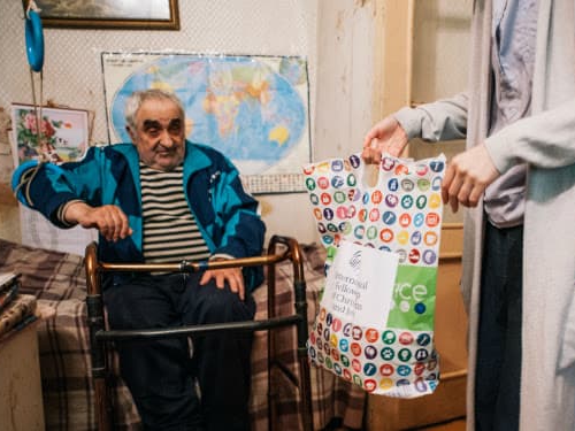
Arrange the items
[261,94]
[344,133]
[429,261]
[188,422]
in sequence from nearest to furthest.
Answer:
[429,261]
[188,422]
[344,133]
[261,94]

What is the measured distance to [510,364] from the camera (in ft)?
2.70

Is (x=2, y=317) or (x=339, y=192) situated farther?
(x=2, y=317)

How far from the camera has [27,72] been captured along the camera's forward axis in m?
2.32

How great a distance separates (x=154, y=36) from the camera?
2339mm

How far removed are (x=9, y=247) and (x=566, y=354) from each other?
2.30 m

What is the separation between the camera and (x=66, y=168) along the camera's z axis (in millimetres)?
1731

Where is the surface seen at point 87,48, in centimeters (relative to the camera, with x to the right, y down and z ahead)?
(-94, -80, 231)

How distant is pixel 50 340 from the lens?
1572 mm

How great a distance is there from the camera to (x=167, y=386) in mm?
1425

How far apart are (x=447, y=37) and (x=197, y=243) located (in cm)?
125

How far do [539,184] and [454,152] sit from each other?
3.82 ft

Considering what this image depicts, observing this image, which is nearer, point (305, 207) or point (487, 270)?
point (487, 270)

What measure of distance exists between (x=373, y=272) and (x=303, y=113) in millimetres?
1729

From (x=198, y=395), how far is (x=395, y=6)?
1428mm

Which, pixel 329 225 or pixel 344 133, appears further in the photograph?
pixel 344 133

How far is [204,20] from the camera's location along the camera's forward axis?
92.4 inches

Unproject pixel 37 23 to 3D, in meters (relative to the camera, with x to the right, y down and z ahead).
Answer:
(-0.64, -0.50, 1.27)

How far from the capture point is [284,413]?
167 centimetres

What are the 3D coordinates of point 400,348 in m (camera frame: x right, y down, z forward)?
(0.22, 0.26, 0.86)

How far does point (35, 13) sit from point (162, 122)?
1.76 feet

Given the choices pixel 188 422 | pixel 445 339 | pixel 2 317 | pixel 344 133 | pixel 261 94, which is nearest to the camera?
pixel 2 317

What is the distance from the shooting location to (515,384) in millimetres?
807
